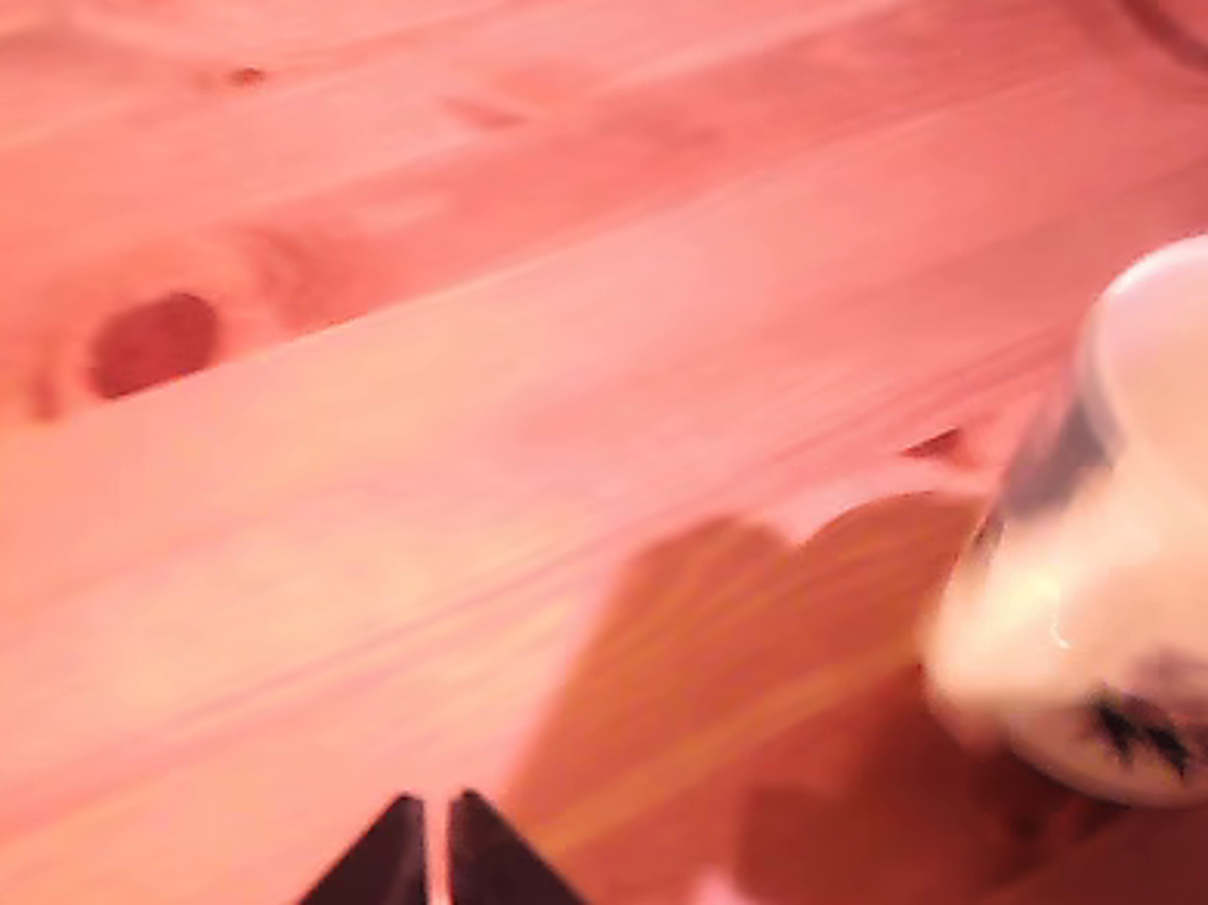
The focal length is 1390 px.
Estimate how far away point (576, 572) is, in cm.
30.8
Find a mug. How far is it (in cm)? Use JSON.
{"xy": [1141, 625], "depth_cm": 23.9}
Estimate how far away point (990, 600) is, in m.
0.272
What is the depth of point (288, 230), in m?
0.364
